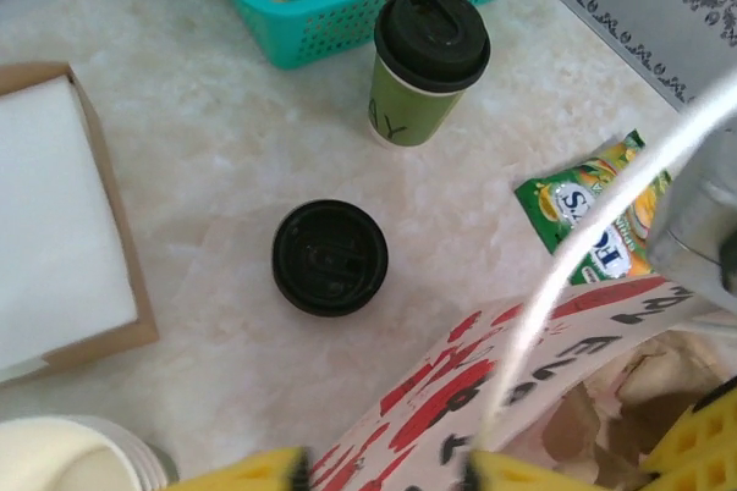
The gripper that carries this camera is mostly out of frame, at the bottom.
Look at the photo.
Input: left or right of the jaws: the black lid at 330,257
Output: Left
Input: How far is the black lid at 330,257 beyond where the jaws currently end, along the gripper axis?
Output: Approx. 0.29 meters
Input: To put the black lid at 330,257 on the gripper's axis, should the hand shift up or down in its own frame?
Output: Down
